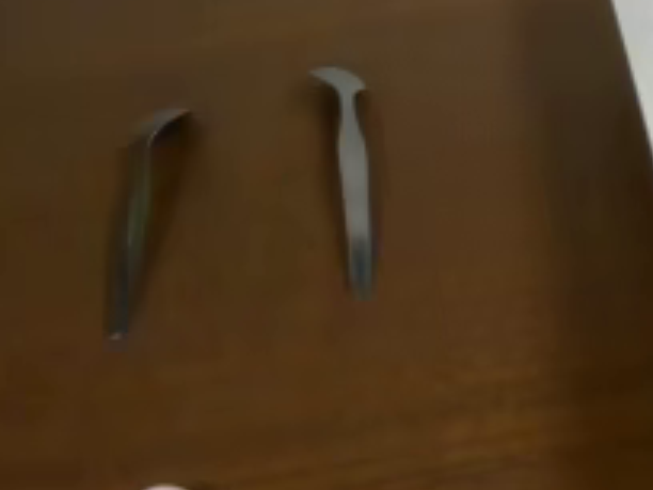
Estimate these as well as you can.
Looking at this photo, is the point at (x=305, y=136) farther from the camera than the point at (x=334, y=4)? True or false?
False.
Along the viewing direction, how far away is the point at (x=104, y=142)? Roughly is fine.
455 millimeters.
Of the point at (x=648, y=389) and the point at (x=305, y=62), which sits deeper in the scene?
The point at (x=305, y=62).
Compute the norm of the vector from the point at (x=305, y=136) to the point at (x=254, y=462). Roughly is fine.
156 millimeters.
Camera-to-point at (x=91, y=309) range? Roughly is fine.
376 millimeters.
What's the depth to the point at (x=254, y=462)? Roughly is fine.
307 millimeters.
